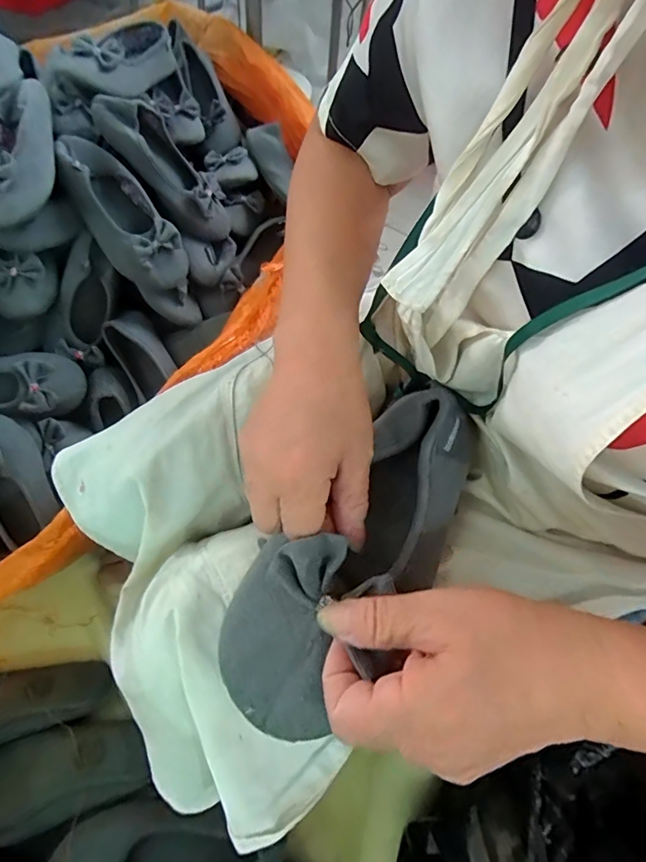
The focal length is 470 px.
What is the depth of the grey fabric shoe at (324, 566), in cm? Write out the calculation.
Opposite edges: (457, 403), (242, 716)
Real size parallel to the image plane ≈ 23.3 cm
Apparent size = √((457 − 242)² + (716 − 403)²) = 380 px
Distance = focal length × real size ÷ apparent size = 470 × 23.3 ÷ 380 = 28.8 cm
